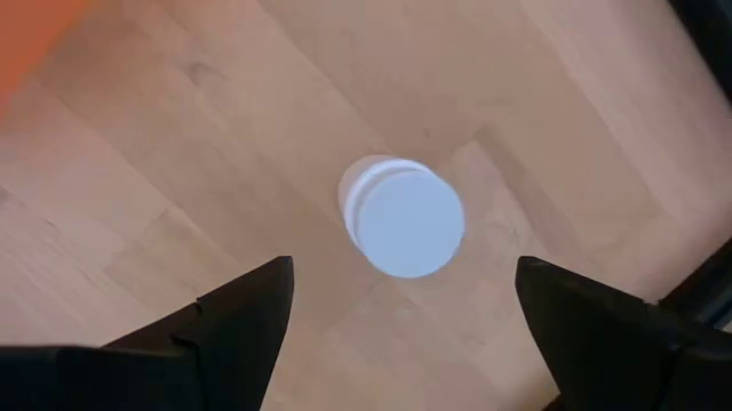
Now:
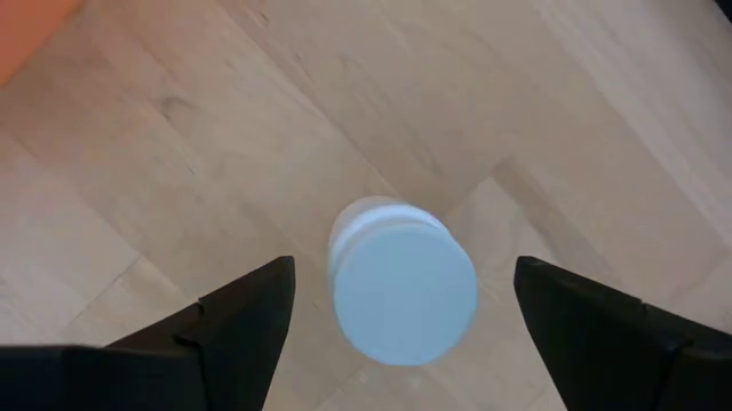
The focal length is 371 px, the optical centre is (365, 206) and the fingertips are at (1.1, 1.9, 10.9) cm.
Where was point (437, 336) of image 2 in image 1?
[434, 254]
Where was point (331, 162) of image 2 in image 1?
[337, 124]
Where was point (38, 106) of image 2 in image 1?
[76, 67]
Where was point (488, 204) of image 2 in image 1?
[470, 164]
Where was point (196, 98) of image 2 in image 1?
[219, 65]
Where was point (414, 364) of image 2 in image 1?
[416, 275]
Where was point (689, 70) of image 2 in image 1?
[640, 53]
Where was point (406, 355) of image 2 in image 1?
[411, 268]
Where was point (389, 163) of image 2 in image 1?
[387, 126]
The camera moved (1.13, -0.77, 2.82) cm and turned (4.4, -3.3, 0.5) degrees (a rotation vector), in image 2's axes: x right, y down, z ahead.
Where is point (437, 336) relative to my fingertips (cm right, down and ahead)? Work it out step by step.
Match in image 1: (434, 254)
Lens distortion: small
With the camera's turn undone = (434, 254) rotated by (-4.4, 3.3, -0.5) degrees = (458, 283)
Shift in y = 283 − 336 = -53 px
Pixels from centre = 283 − 206 = 77 px
Depth = (focal length × move down − pixels from centre × move ahead) ÷ shift = (371 × (-0.77) − 77 × 2.82) ÷ (-53) = (-285.67 − 217.14) ÷ (-53) = -502.81 ÷ (-53) = 9.5 cm
Right of the camera = (x − centre x) × depth ÷ focal length = (437 − 365) × 9.5 ÷ 371 = 1.8 cm
Down from the camera = (y − centre y) × depth ÷ focal length = (336 − 206) × 9.5 ÷ 371 = 3.3 cm
Offset = (right, down, depth) − fingertips = (1.8, 3.3, 9.5) − (1.1, 1.9, 10.9) = (0.7, 1.4, -1.4) cm
Between the fingers? yes
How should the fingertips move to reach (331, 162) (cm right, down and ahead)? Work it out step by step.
Match in image 1: (337, 124)
Lens distortion: small
With the camera's turn undone = (337, 124) rotated by (-4.4, 3.3, -0.5) degrees = (358, 154)
Shift in x = 358 − 331 = 27 px
Pixels from centre = 358 − 365 = -7 px
Depth = (focal length × move right − pixels from centre × move ahead) ÷ shift = (371 × 1.13 − (-7) × 2.82) ÷ 27 = (419.23 − (-19.74)) ÷ 27 = 438.97 ÷ 27 = 16.3 cm
Right of the camera = (x − centre x) × depth ÷ focal length = (331 − 365) × 16.3 ÷ 371 = -1.5 cm
Down from the camera = (y − centre y) × depth ÷ focal length = (162 − 206) × 16.3 ÷ 371 = -1.9 cm
Offset = (right, down, depth) − fingertips = (-1.5, -1.9, 16.3) − (1.1, 1.9, 10.9) = (-2.6, -3.8, 5.4) cm
Between the fingers? no
